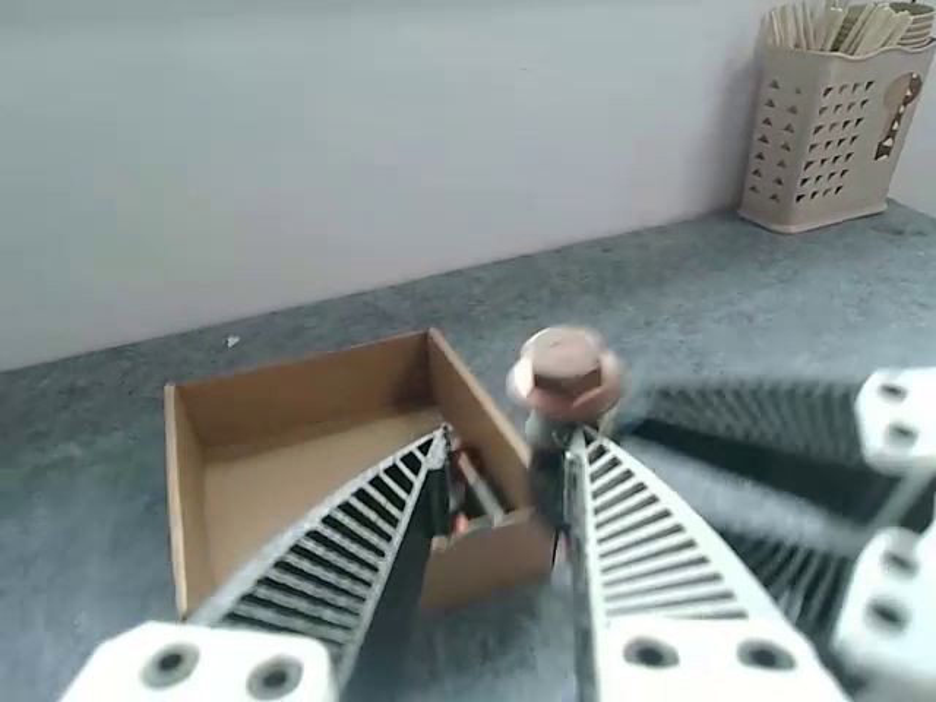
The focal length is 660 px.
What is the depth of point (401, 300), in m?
0.48
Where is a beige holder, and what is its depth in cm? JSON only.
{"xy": [831, 126], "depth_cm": 56.6}
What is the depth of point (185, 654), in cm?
7.4
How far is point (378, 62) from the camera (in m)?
0.44
